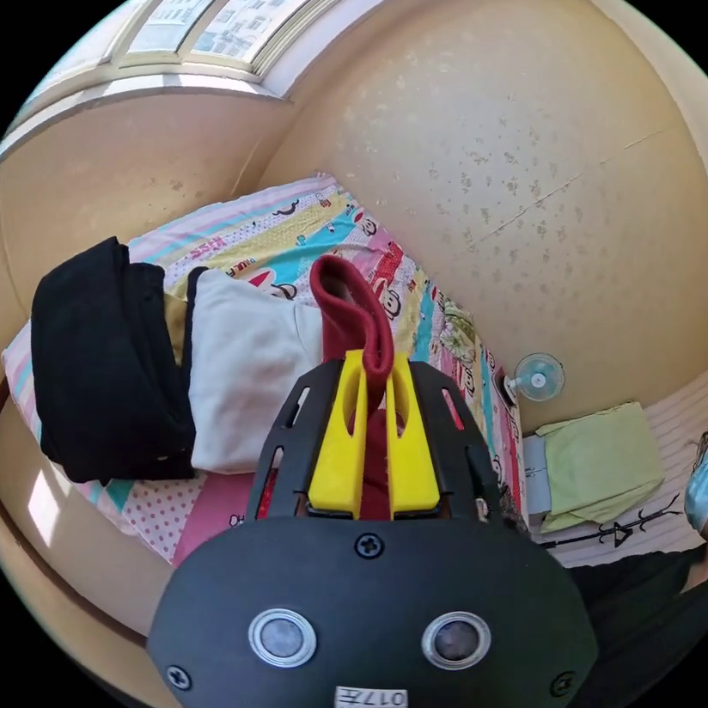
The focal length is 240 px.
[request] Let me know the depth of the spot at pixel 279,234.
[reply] 794 mm.
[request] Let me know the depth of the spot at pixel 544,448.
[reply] 1876 mm.
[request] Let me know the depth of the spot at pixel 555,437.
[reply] 1838 mm.
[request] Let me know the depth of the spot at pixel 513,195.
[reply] 1030 mm.
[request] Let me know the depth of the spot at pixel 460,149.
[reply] 986 mm.
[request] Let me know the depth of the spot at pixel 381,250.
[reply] 1273 mm.
